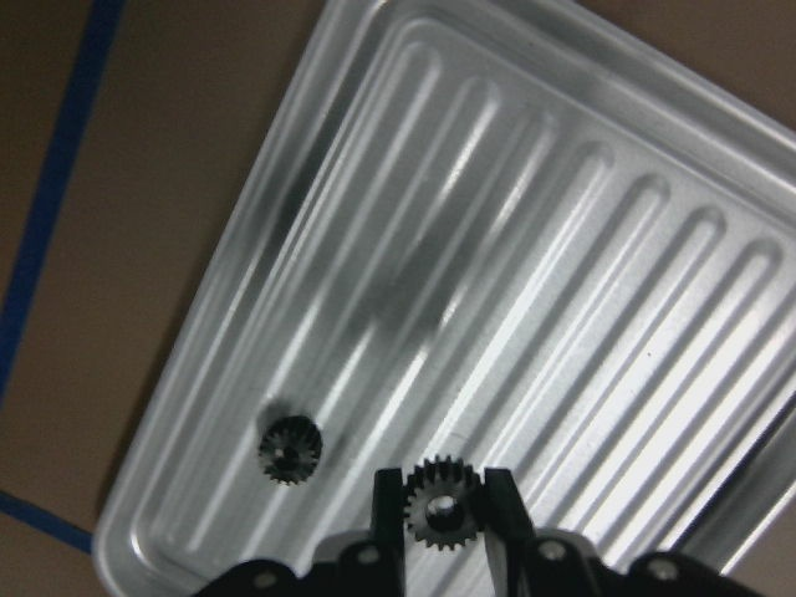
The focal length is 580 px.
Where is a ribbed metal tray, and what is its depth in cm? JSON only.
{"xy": [506, 249], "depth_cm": 18.8}
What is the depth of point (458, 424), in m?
0.204
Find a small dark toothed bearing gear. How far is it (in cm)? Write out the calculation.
Position in the image: (291, 444)
Opposite edges: (290, 417), (290, 484)
Size in pixels = 484 - 417 = 67 px
True size ~ 2.3 cm
Depth = focal length * true size / size in pixels = 580 * 2.3 / 67 = 19.9 cm
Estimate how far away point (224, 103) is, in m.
0.188
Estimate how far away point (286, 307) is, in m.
0.200
